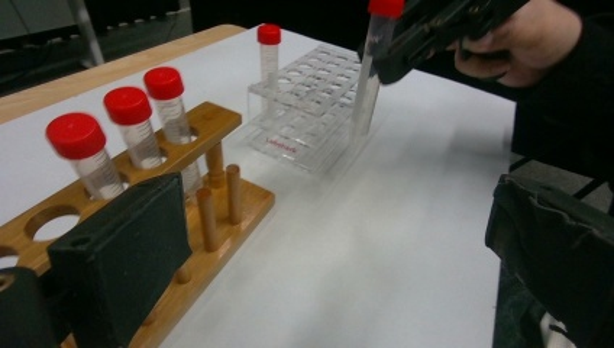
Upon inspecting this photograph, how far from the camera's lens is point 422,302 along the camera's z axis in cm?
23.4

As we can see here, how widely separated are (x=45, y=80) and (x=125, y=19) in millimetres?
831

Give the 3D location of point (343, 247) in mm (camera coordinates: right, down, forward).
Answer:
(31, 61, 265)

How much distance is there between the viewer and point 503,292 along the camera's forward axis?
249 mm

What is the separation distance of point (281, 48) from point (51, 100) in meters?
0.36

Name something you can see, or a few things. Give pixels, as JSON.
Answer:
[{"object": "clear acrylic rack", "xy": [312, 116]}]

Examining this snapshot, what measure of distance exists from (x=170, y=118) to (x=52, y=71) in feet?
6.36

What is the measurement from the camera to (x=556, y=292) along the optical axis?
68mm

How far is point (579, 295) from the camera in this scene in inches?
2.49

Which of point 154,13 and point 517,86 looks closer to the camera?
point 517,86

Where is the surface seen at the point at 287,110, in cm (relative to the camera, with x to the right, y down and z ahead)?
(-2.0, -6.4, 31.6)

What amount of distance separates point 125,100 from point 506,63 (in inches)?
11.18

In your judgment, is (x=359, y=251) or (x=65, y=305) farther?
(x=359, y=251)

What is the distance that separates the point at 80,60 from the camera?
66.86 inches

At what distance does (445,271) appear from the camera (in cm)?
25.5

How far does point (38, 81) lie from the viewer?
1520mm

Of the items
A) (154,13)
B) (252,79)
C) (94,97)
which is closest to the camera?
(94,97)

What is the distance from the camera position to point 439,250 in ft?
0.89
